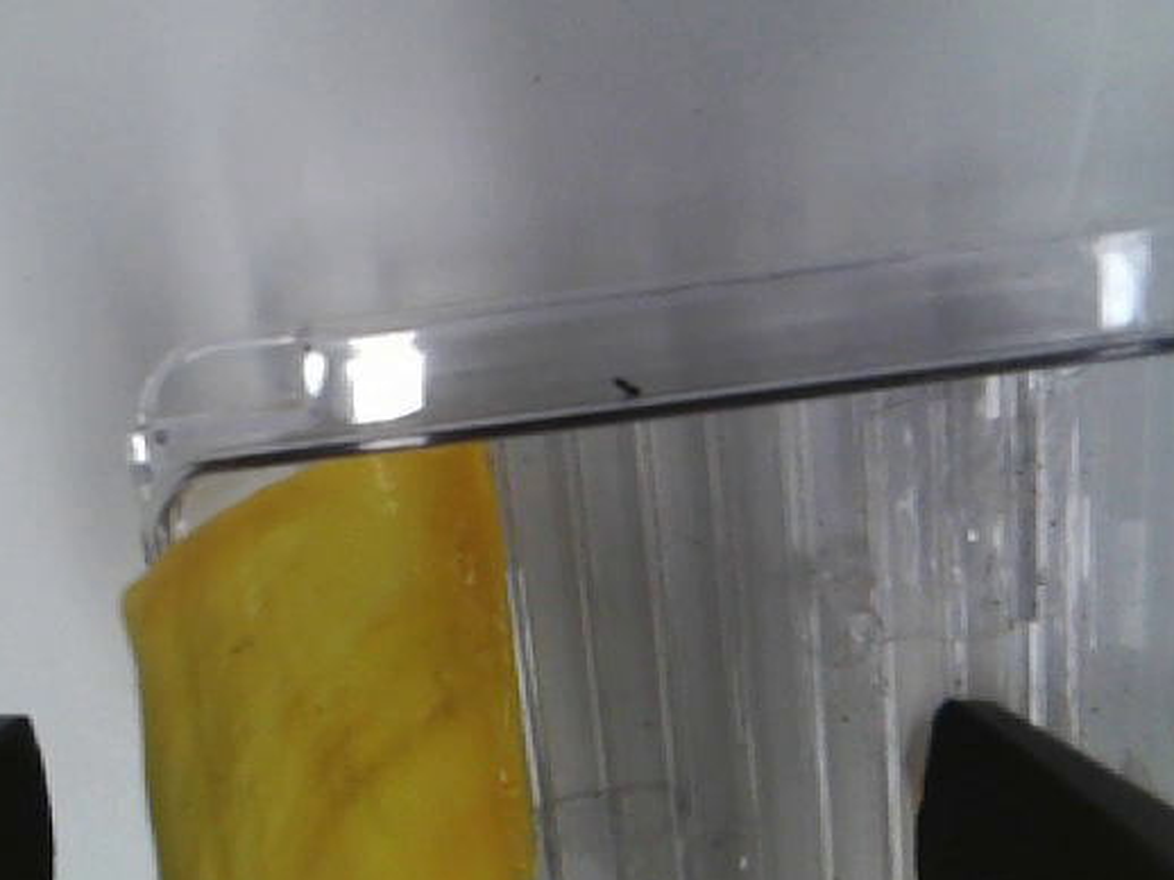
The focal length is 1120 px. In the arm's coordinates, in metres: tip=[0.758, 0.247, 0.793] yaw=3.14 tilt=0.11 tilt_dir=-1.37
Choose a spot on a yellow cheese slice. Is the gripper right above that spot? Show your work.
Yellow cheese slice: pixel (325, 647)
Spot straight below the gripper: (486, 611)
Gap right in the picture ≈ -0.023 m
Gap up in the picture ≈ 0.000 m
Picture right, in the arm's axes = (cos(yaw), sin(yaw)) = (cos(3.14), sin(3.14)) = (-1.000, 0.002)
Picture up, in the arm's axes = (-sin(yaw), cos(yaw)) = (-0.002, -1.000)
Move = gap right × picture right + gap up × picture up = -0.023 × (-1.000, 0.002) + 0.000 × (-0.002, -1.000) = (0.023, 0.000) m
Target = tip + move = (0.758, 0.247) + (0.023, 0.000) = (0.781, 0.247) m
Length of the move = √(0.023² + 0.000²) = 0.023 m
Lined up (within 0.02 m)? 0.023 ≥ 0.02, so no
